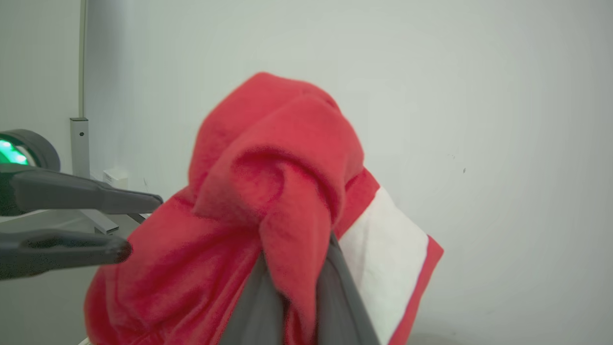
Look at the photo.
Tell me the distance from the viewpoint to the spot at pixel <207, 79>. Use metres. 0.694m, roughly.
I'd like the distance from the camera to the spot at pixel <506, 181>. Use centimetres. Somewhere near 41.6cm.
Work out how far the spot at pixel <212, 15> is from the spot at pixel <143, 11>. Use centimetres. Somewhere around 22.6cm.
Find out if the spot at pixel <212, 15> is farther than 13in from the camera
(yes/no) Yes
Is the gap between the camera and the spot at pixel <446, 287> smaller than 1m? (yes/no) Yes
